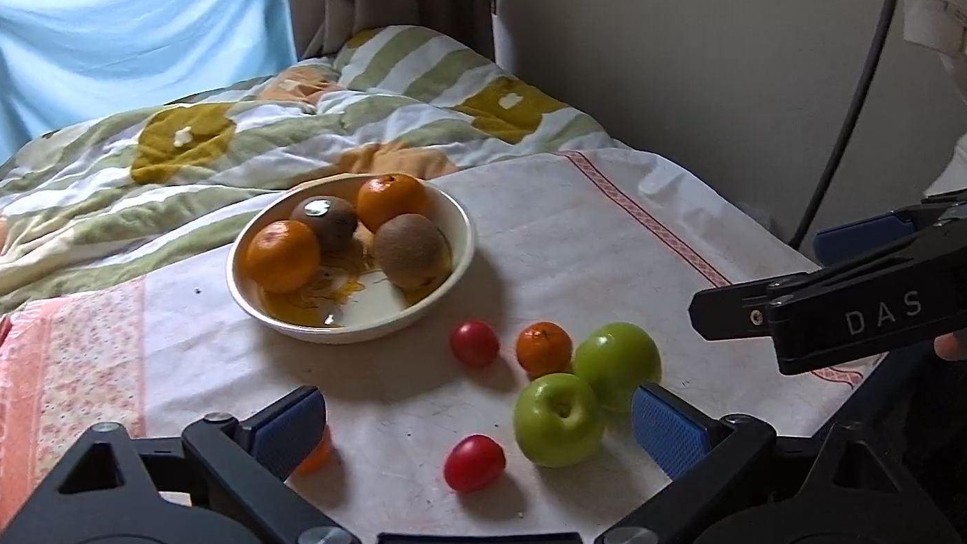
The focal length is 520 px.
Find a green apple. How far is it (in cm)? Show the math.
Pixel: (557, 414)
Opposite edges: (547, 375), (567, 465)
Span in pixels = √((567 − 547)² + (465 − 375)²) = 92 px
Actual span ≈ 5.1 cm
Depth = focal length × actual span ÷ span in pixels = 520 × 5.1 ÷ 92 = 28.8 cm
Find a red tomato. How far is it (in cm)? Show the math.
Pixel: (472, 342)
Opposite edges: (457, 326), (492, 360)
Span in pixels = √((492 − 457)² + (360 − 326)²) = 49 px
Actual span ≈ 3.2 cm
Depth = focal length × actual span ÷ span in pixels = 520 × 3.2 ÷ 49 = 34.0 cm
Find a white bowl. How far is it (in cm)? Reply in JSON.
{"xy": [365, 304], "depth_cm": 38.6}
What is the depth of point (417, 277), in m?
0.38
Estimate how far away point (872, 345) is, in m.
0.10
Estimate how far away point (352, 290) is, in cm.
39.7
